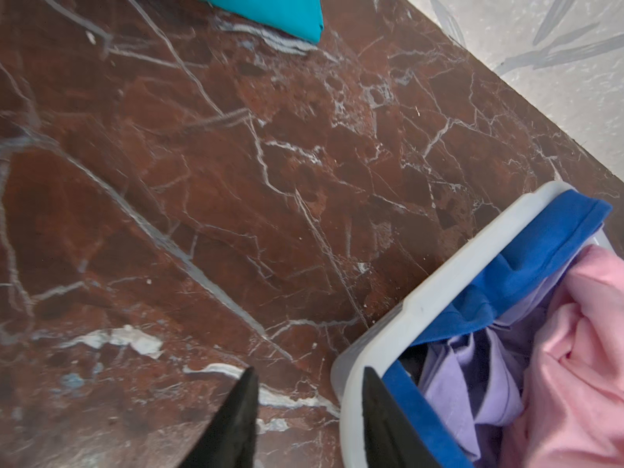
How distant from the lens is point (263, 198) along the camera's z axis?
22.5 cm

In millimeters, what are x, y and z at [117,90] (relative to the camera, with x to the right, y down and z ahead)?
(-149, -103, 198)

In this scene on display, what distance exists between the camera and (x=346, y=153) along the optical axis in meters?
0.268

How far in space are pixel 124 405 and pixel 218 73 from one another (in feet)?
0.811

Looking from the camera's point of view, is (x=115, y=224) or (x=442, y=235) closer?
(x=115, y=224)

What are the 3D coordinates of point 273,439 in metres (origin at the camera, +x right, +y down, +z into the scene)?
(-0.028, 0.139, 0.191)

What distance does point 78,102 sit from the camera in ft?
0.612

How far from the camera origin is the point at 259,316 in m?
0.204

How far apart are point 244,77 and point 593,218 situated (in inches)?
11.33

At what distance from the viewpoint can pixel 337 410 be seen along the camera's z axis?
0.212 meters

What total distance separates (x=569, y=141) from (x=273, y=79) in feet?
1.698

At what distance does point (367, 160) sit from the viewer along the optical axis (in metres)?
0.277

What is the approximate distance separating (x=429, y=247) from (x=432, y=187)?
0.222 feet

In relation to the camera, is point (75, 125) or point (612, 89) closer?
point (75, 125)

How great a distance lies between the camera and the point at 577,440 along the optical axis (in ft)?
0.519

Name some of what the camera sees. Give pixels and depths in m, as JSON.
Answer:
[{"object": "blue t-shirt", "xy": [523, 263], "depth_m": 0.176}]

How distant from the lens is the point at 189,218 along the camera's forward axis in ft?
0.654

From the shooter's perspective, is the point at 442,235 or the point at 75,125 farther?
the point at 442,235
